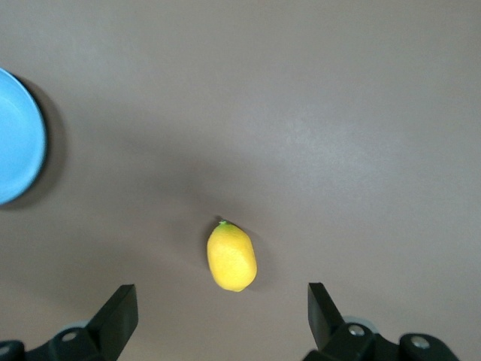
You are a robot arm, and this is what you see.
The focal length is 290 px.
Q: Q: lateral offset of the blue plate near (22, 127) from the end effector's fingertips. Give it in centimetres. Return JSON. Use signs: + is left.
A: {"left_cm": 28.9}
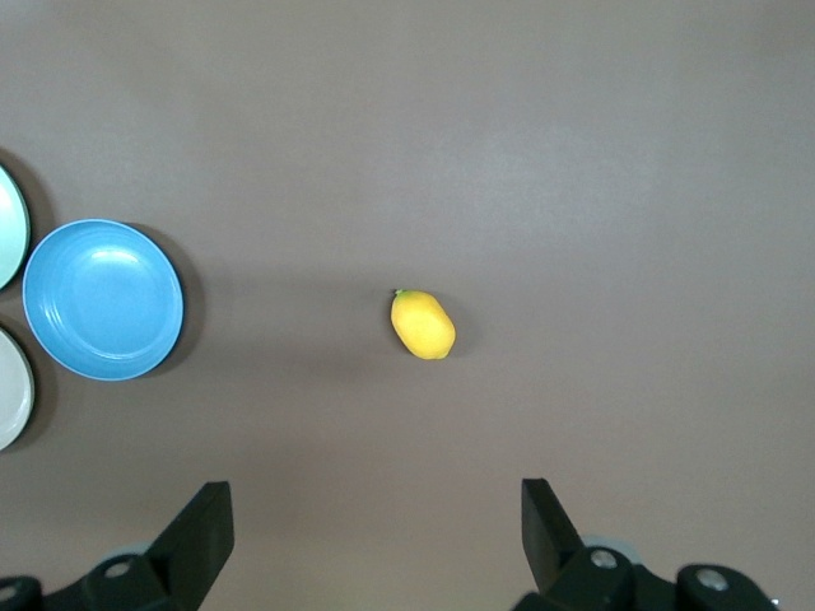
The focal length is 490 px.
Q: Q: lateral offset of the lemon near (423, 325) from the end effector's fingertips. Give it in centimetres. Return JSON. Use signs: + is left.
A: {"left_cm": -2.8}
